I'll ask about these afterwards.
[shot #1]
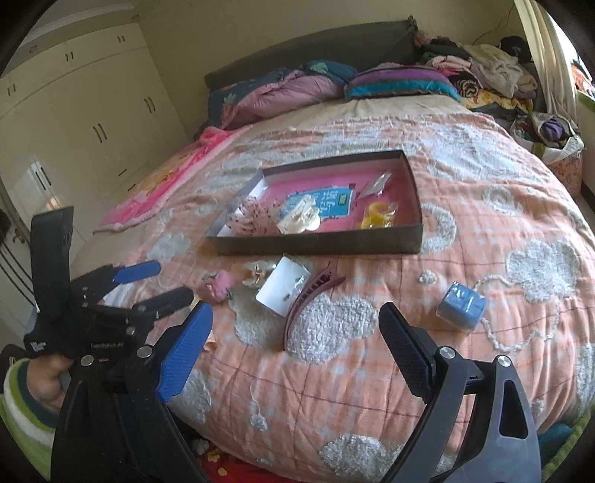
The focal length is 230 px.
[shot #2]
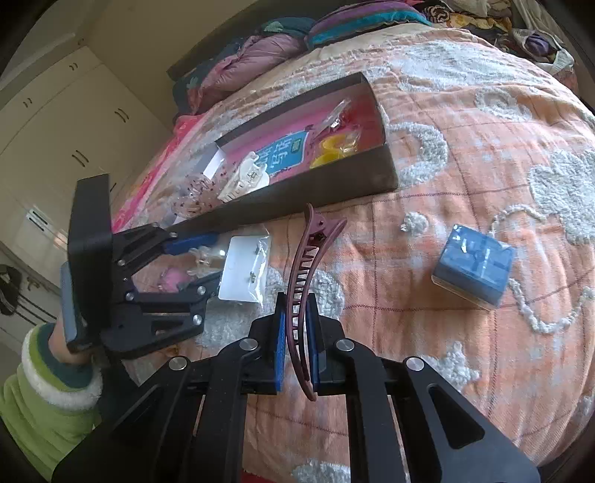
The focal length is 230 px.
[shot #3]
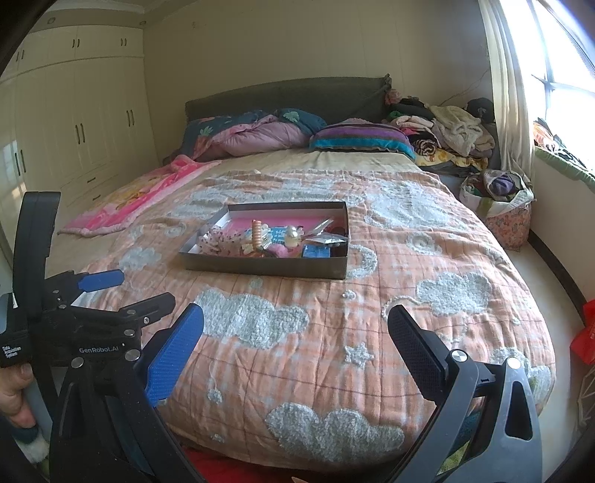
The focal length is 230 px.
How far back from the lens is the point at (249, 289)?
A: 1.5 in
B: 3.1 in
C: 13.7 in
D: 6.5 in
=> C
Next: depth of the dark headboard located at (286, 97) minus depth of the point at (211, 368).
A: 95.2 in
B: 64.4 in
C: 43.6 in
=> B
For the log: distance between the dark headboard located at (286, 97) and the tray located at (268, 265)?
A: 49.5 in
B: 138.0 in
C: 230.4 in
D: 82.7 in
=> D
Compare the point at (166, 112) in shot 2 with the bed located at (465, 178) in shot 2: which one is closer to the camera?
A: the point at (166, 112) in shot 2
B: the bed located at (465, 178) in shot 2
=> B
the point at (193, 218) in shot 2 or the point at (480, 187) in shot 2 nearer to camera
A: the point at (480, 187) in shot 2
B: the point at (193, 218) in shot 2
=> A
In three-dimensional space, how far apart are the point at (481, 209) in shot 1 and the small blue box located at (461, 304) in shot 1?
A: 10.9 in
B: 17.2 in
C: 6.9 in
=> C
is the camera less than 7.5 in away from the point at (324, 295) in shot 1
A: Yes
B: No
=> B
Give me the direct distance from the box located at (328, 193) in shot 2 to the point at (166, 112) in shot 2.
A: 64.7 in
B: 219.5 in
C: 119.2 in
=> C
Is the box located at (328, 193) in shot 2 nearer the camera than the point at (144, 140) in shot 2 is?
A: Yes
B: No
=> A
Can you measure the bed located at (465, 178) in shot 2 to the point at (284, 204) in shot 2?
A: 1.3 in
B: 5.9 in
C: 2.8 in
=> B
